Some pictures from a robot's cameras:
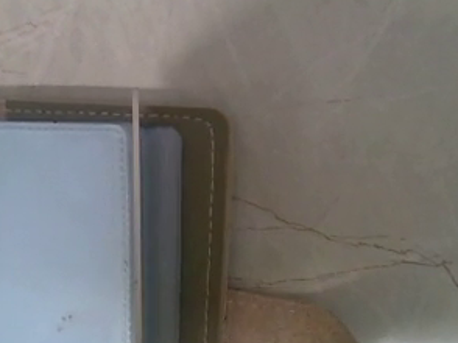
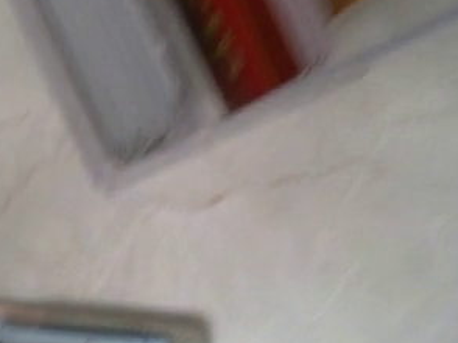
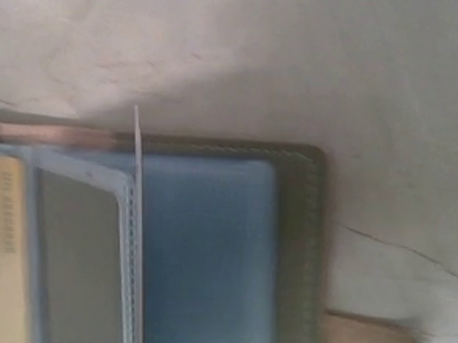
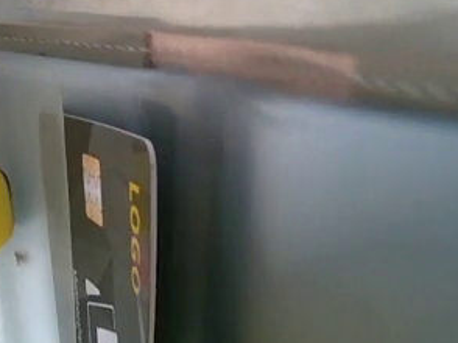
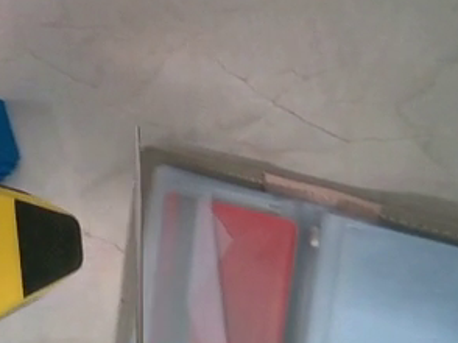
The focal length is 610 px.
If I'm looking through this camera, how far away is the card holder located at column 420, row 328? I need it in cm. 17.6cm.
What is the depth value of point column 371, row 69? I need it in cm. 19.1cm.
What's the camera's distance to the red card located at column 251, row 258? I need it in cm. 21.1cm.
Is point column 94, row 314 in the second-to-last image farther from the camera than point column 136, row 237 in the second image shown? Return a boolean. False
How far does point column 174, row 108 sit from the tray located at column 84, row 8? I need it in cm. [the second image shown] 3.2cm.
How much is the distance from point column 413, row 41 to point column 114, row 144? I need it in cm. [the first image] 6.4cm.
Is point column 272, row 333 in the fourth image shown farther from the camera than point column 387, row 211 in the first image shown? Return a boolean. False
